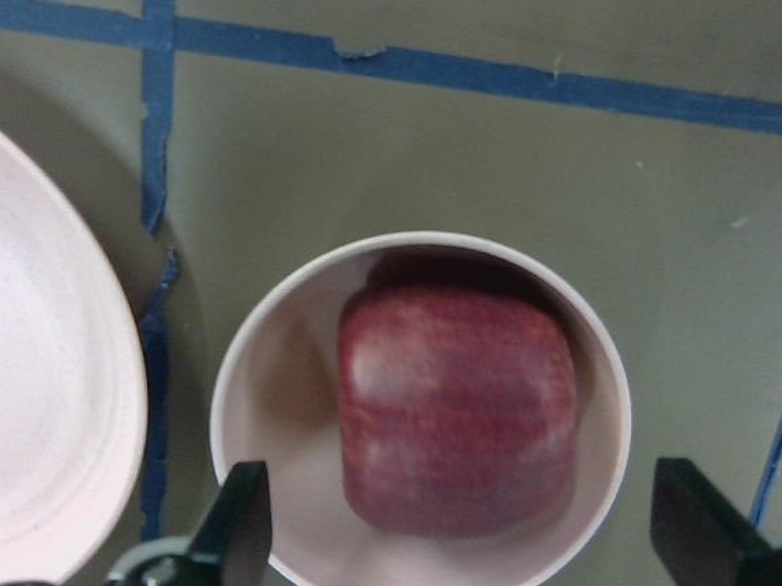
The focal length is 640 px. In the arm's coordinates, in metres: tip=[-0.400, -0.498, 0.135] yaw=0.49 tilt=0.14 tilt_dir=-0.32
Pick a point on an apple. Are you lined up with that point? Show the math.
Apple: pixel (458, 398)
Where the gripper would land: (441, 416)
Offset right in the image: about 0.006 m
Offset up in the image: about 0.005 m
Image right, in the arm's axes = (cos(yaw), sin(yaw)) = (cos(0.49), sin(0.49)) = (0.882, 0.471)
Image up, in the arm's axes = (-sin(yaw), cos(yaw)) = (-0.471, 0.882)
Move = offset right * image right + offset up * image up = 0.006 * (0.882, 0.471) + 0.005 * (-0.471, 0.882) = (0.003, 0.007) m
Goal = tip + move = (-0.400, -0.498) + (0.003, 0.007) = (-0.397, -0.491) m
Distance to move = sqrt(0.003^2 + 0.007^2) = 0.008 m
Lined up (within 0.02 m)? 0.008 < 0.02, so yes
